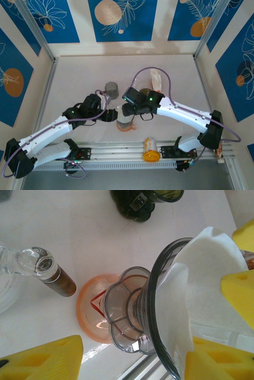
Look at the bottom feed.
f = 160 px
Between the dripper seen at [123, 309] and pixel [227, 283], the greater distance from the camera belongs to the dripper seen at [123, 309].
Between pixel [77, 262] and pixel [3, 293], the greater distance from the camera belongs to pixel [77, 262].
Between pixel [121, 332] and pixel [241, 300], the greater distance from the camera belongs to pixel [121, 332].
Between pixel [124, 306] and pixel [181, 219], the greater distance from the camera belongs to pixel [181, 219].
Pixel [121, 332] lies at a distance from the dripper seen at [123, 309] of about 0.023 metres.
